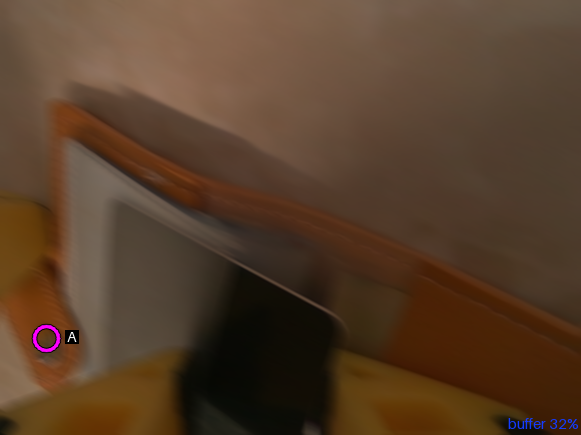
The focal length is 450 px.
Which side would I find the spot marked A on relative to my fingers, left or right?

left

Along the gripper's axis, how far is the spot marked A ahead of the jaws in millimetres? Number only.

36

